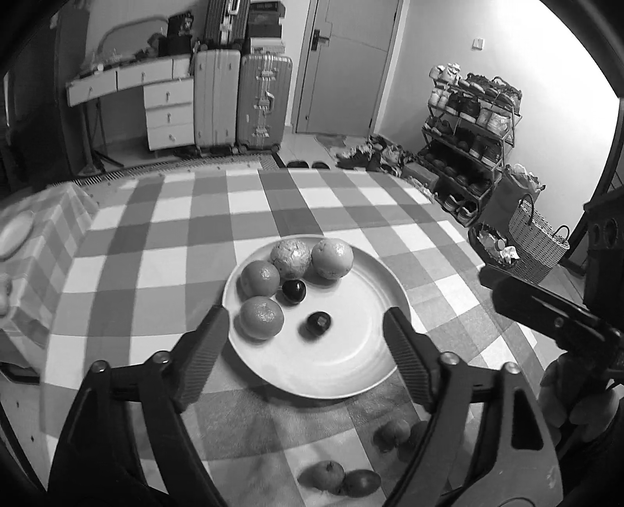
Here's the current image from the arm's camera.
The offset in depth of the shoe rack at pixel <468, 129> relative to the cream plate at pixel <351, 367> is 1.173 m.
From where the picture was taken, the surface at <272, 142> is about 1.908 m away.
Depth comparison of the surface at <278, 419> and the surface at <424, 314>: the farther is the surface at <424, 314>.
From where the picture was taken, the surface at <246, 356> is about 0.219 m away.
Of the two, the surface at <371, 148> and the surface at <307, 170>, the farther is the surface at <371, 148>.
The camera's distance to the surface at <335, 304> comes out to 0.297 m.
